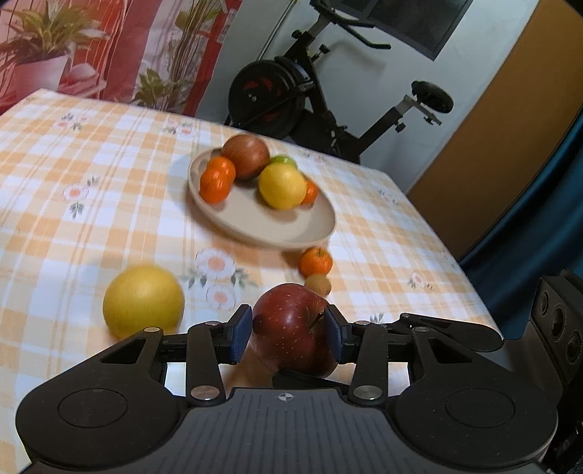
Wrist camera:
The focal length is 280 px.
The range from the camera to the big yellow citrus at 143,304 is 14.5 centimetres.
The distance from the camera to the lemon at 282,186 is 32.1 centimetres.
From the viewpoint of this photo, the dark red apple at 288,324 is 14.5 centimetres away.
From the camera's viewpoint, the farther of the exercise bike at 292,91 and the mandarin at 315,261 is the exercise bike.
